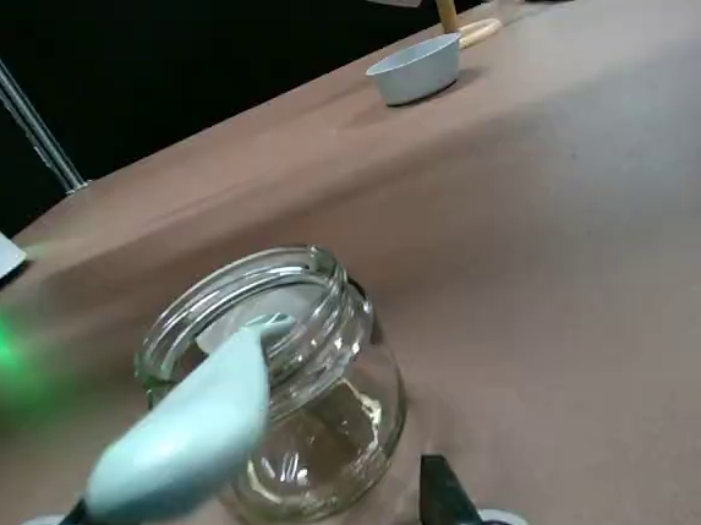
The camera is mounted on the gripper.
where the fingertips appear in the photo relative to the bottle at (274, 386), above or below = below
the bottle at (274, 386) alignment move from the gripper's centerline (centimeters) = left 0.2, then up 3.2
